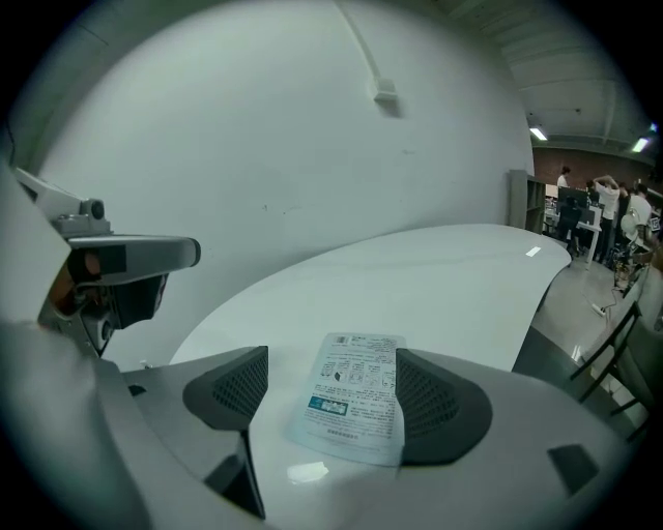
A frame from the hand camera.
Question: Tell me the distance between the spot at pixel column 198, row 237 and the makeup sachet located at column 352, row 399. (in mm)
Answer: That's roughly 647 mm.

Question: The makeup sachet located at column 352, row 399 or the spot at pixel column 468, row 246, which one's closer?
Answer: The makeup sachet located at column 352, row 399 is in front.

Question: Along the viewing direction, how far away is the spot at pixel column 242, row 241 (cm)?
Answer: It's 51.0 cm away.

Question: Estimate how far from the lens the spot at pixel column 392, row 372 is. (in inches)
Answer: Maybe 6.2 in.

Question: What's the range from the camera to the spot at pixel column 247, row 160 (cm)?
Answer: I'd say 41.5 cm.

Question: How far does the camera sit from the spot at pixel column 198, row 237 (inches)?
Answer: Somewhere near 18.3 in.

